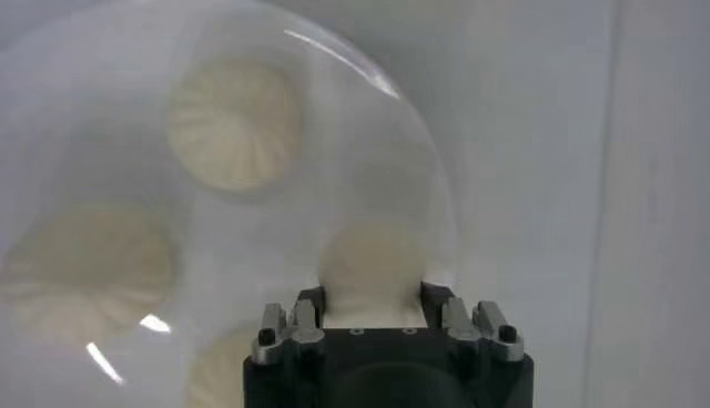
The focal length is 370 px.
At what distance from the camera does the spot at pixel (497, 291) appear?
It's about 29.1 cm away.

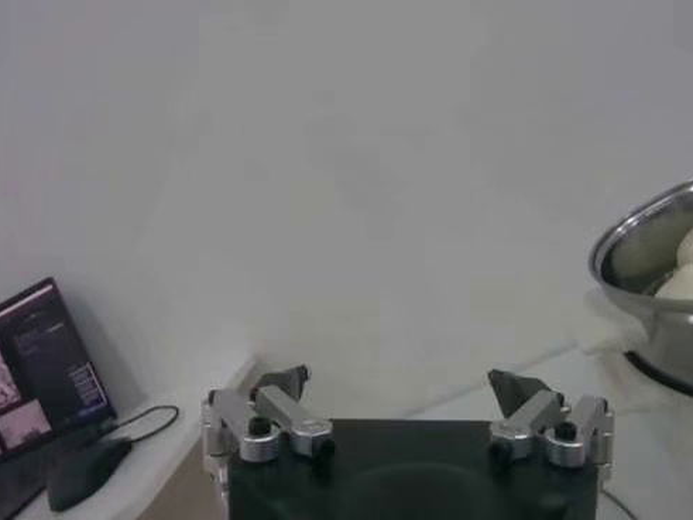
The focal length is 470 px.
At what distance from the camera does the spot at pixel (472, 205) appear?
It's about 67.2 cm away.

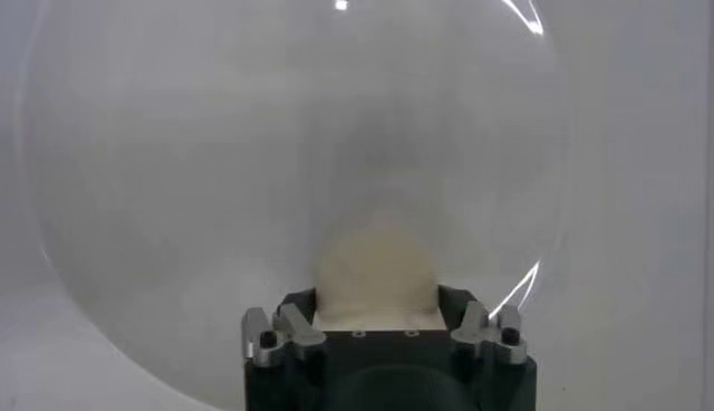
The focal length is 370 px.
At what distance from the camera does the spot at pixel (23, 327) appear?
It's about 19.8 cm away.

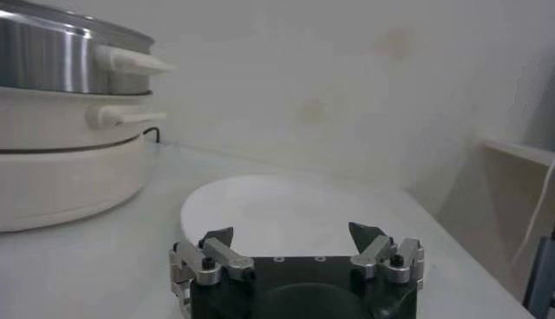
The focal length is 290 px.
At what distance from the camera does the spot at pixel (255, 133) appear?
It's about 68.1 cm away.

